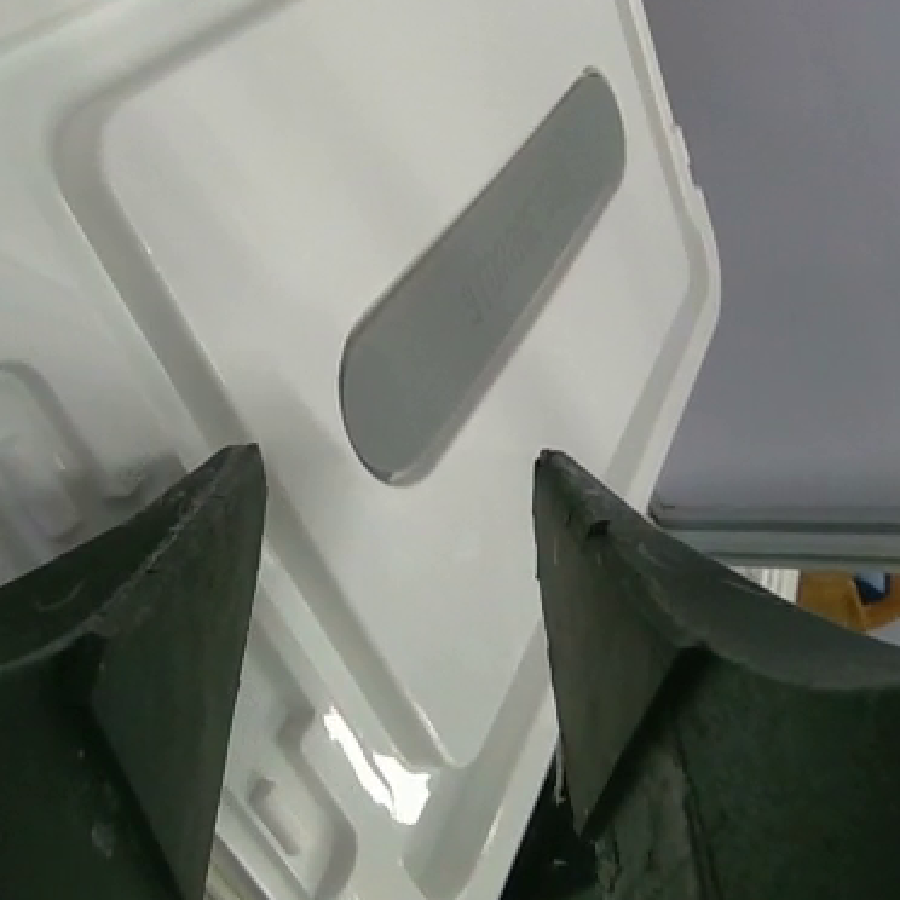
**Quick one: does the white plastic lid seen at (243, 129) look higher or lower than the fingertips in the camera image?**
The white plastic lid seen at (243, 129) is higher in the camera image.

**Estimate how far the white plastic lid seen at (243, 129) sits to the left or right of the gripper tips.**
Probably 1.0 inches to the left.

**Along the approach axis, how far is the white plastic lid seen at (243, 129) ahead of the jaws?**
Estimated 2.1 inches.

